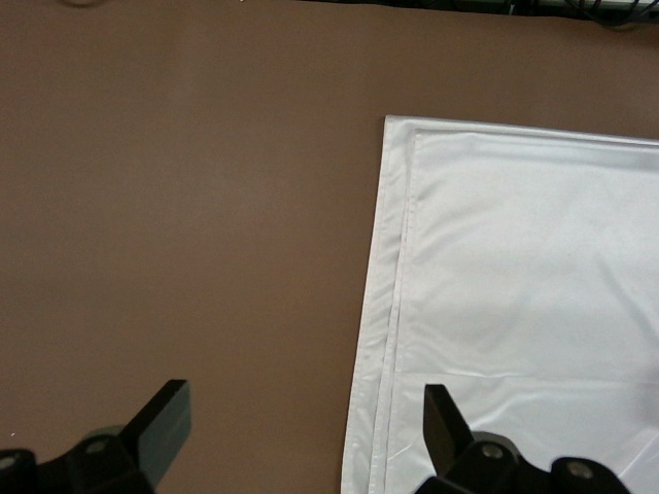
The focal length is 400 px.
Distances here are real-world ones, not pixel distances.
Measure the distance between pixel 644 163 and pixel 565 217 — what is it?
132 millimetres

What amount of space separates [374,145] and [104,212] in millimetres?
411

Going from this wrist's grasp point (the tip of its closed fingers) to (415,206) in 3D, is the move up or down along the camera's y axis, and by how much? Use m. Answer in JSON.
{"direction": "up", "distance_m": 0.127}

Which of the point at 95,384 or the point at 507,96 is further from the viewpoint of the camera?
the point at 95,384

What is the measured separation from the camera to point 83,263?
596mm

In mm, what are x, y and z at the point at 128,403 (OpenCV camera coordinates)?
(-315, 235, 609)

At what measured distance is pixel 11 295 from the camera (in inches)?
23.69

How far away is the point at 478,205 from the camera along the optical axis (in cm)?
57.3

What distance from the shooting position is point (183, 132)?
1.901ft

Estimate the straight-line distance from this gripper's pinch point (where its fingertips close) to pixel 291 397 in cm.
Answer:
46.8

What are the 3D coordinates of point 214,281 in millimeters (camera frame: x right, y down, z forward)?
(-175, 45, 593)

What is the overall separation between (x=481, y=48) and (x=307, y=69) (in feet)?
0.814

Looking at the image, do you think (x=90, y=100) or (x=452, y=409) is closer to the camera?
(x=452, y=409)

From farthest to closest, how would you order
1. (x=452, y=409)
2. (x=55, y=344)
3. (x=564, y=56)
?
1. (x=55, y=344)
2. (x=564, y=56)
3. (x=452, y=409)

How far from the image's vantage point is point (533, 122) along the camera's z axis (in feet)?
1.850

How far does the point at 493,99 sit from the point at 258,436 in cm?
60.7

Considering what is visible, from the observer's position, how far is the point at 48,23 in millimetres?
574

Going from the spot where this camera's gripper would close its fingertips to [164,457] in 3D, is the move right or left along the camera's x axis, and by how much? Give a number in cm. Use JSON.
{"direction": "left", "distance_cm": 4.5}

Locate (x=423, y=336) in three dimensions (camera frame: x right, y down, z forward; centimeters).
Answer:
(13.4, 12.5, 58.8)

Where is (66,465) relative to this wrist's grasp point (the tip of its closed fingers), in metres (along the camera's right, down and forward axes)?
(-0.056, -0.009, -0.065)

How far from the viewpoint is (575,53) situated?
1.825 feet

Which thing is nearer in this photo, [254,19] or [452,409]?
[452,409]

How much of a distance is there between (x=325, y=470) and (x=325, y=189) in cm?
42.7

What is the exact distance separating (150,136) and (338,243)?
0.316 metres

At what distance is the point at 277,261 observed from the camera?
0.588 metres

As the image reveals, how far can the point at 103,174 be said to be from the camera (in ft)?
1.924

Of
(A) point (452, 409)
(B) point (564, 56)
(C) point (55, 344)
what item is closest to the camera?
(A) point (452, 409)
